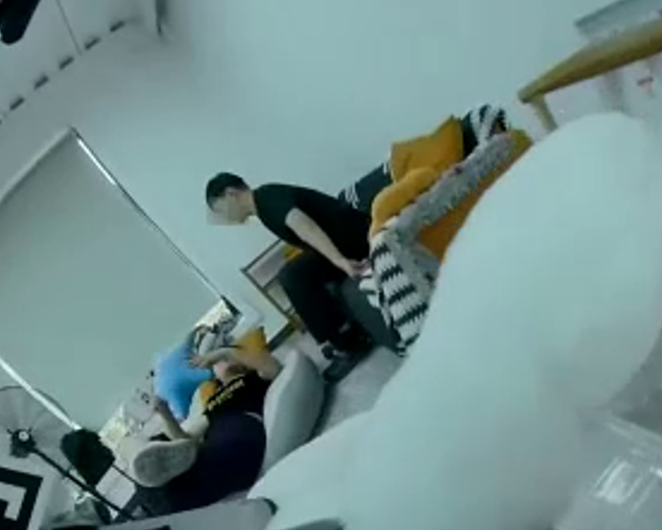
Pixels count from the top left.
For this image, determine the depth of the point at column 636, row 456. No need to be exact. around 0.3 m
Depth reading at the point at column 193, row 46? No need to be exact. around 2.7 m
Tell me the distance from the camera to the point at column 310, row 125. No need to be exact. around 2.2 m
With the point at column 432, row 205 as zero, what's the depth of the point at column 269, row 394? No need to be exact. around 0.6 m
the depth at the point at column 121, row 368? No need to be exact. around 2.9 m
